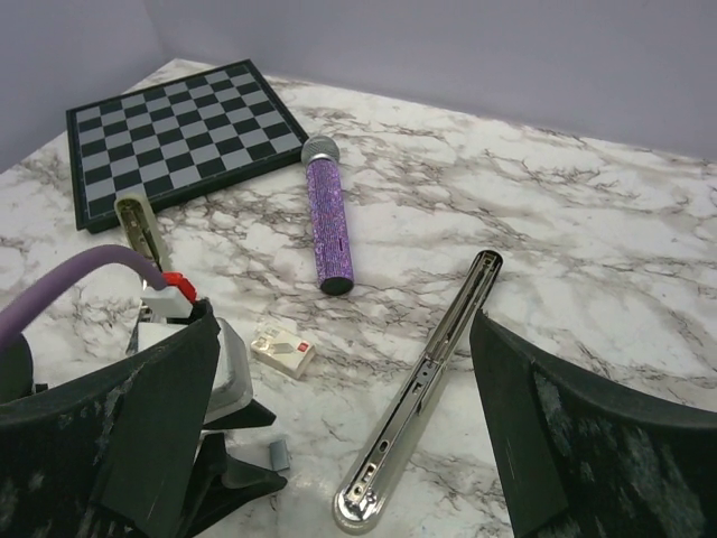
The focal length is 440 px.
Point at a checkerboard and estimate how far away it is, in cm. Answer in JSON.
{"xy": [177, 140], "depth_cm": 63.4}
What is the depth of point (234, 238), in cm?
52.9
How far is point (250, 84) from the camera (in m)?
0.726
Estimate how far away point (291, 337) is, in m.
0.417
